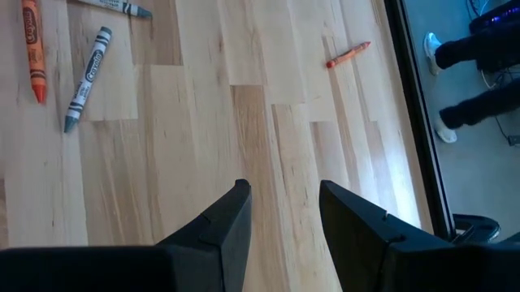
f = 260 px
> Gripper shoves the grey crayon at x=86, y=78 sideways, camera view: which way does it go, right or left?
left
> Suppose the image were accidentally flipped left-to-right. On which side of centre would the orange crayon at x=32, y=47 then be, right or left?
right
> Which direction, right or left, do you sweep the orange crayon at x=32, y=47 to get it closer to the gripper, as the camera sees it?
right
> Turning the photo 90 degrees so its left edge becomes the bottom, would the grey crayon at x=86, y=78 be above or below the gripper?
below
